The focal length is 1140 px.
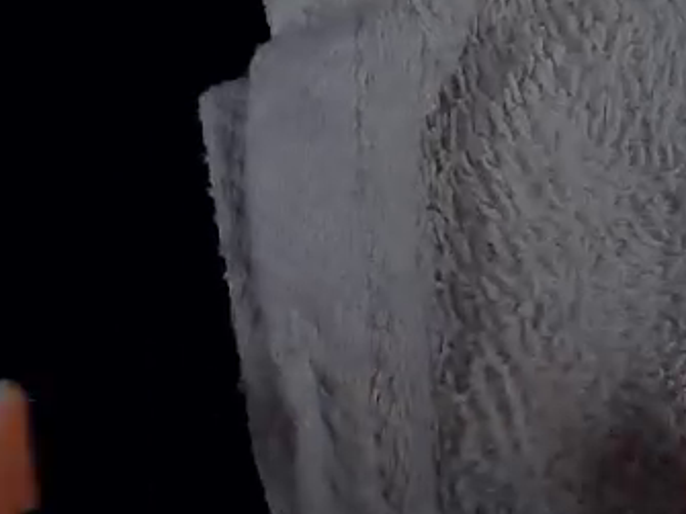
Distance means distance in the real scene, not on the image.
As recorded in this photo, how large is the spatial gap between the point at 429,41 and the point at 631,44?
2.7cm

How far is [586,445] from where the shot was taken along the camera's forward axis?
0.129 m

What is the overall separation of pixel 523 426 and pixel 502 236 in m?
0.023

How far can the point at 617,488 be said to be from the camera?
129mm

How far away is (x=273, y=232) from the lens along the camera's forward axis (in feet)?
0.426

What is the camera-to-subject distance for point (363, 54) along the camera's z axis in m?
0.133

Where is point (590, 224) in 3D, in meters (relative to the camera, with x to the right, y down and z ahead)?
(0.030, -0.004, 0.136)

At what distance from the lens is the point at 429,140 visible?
133mm

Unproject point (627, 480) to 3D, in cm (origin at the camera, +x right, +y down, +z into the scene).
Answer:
(3.4, 2.7, 12.9)

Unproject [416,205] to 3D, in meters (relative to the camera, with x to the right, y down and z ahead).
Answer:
(0.009, -0.006, 0.132)

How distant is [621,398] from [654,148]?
32 mm

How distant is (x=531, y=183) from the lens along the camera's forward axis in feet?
0.442

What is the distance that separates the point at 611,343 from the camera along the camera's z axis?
133mm

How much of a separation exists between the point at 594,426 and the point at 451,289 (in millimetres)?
24

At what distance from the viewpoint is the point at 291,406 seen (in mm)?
127

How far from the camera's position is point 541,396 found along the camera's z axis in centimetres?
13.0

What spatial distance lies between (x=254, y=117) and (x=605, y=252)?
4.6 centimetres
